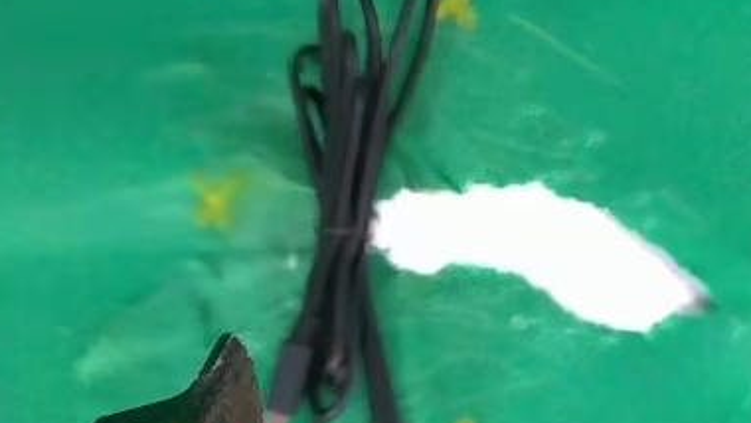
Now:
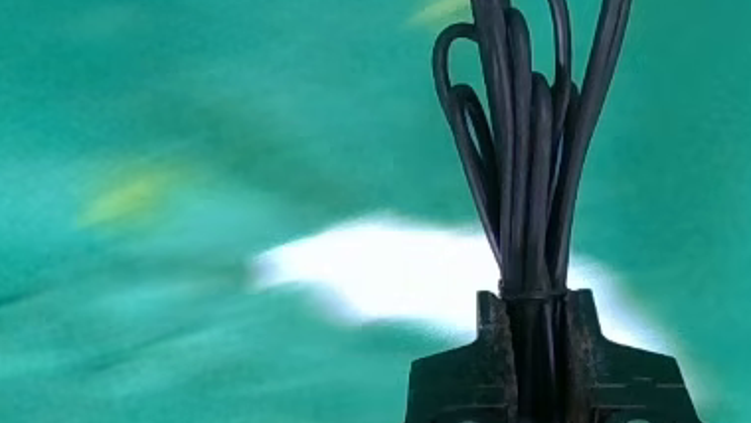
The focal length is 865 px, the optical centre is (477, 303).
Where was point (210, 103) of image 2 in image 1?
[283, 108]
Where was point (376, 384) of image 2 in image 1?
[456, 319]
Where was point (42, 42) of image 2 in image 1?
[145, 81]
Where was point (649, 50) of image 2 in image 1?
[633, 7]
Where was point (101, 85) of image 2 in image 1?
[196, 108]
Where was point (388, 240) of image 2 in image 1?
[445, 197]
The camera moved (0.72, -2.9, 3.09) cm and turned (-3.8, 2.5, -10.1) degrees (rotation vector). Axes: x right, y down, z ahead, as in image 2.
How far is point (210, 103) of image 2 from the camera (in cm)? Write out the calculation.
Match in image 1: (283, 108)
Lens distortion: small
Without the rotation = (283, 108) rotated by (3.8, -2.5, 10.1) degrees = (283, 9)
Parallax in y = 9 − 103 = -94 px
Pixels from centre = 9 − 303 = -294 px
Depth = (focal length × move down − pixels from centre × move ahead) ÷ parallax = (865 × (-2.9) − (-294) × 3.09) ÷ (-94) = (-2508.5 − (-908.46)) ÷ (-94) = -1600.04 ÷ (-94) = 17.0 cm
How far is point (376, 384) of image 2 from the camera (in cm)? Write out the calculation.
Match in image 1: (456, 319)
Lens distortion: small
Without the rotation = (456, 319) rotated by (3.8, -2.5, 10.1) degrees = (421, 255)
Parallax in y = 255 − 384 = -129 px
Pixels from centre = 255 − 303 = -48 px
Depth = (focal length × move down − pixels from centre × move ahead) ÷ parallax = (865 × (-2.9) − (-48) × 3.09) ÷ (-129) = (-2508.5 − (-148.32)) ÷ (-129) = -2360.18 ÷ (-129) = 18.3 cm
